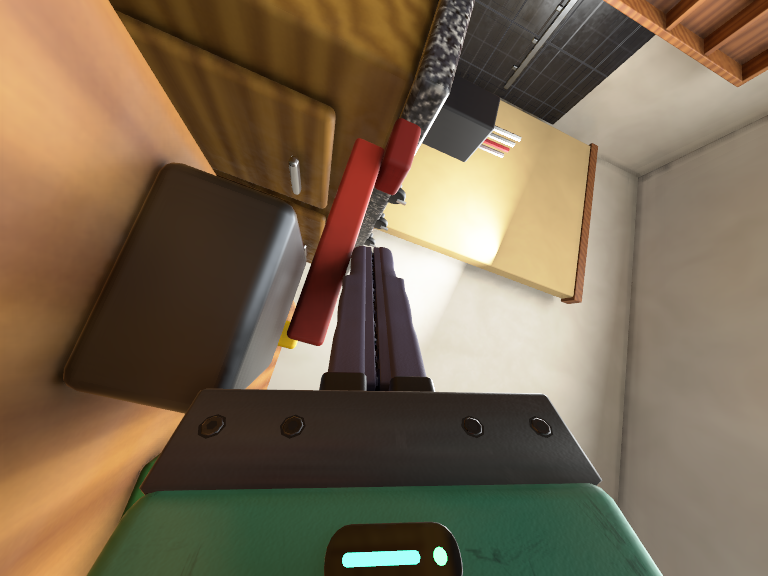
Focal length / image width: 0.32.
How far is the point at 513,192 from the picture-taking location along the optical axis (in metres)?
1.703

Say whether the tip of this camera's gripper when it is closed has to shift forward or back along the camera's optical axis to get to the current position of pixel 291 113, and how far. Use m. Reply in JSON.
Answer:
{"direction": "forward", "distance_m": 0.197}

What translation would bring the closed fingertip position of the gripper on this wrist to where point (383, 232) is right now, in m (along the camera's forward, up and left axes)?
(1.470, 0.317, -0.005)

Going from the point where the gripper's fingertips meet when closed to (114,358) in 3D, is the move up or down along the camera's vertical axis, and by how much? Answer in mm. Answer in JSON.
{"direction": "down", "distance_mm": 38}

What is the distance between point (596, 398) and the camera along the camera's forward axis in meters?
1.821

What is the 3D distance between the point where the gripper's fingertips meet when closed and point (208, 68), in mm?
366

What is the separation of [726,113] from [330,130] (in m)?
2.700

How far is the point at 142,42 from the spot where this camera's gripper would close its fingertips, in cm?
42.0

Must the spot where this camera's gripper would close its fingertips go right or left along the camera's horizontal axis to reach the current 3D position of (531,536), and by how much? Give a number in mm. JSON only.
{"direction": "right", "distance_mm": 30}

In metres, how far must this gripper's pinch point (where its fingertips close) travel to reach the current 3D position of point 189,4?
0.369

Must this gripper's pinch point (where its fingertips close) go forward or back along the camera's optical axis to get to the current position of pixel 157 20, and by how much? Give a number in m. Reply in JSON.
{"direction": "forward", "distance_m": 0.150}

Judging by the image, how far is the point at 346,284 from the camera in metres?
0.122

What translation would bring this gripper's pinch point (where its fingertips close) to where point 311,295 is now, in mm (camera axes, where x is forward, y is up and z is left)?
(-20, -22, 32)

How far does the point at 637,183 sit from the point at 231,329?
3.211 meters

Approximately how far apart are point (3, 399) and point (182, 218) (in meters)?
0.059

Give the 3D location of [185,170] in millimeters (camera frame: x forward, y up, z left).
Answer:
(87, 38, 64)

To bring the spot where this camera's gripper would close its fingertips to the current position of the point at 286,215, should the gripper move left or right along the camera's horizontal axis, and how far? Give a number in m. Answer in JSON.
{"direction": "left", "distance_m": 0.026}

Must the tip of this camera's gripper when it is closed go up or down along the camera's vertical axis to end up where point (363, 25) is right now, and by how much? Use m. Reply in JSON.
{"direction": "up", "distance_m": 0.267}

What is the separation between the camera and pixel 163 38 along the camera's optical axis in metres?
0.320

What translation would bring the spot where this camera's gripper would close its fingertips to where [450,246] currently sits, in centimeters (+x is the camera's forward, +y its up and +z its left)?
(136.1, 21.6, -38.2)
